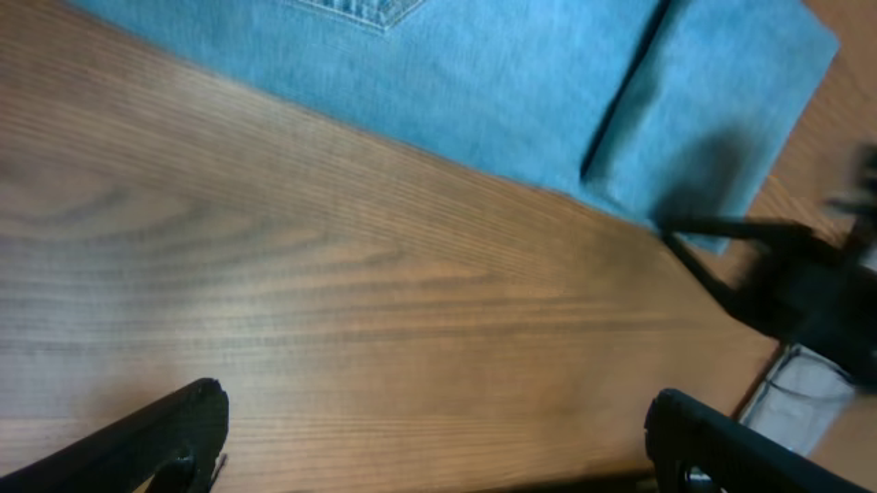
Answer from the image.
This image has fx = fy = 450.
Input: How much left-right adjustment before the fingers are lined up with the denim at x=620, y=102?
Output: 11.9 cm right
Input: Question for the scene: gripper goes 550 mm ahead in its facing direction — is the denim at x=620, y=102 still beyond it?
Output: No
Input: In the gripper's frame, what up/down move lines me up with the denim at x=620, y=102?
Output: 3.0 cm up
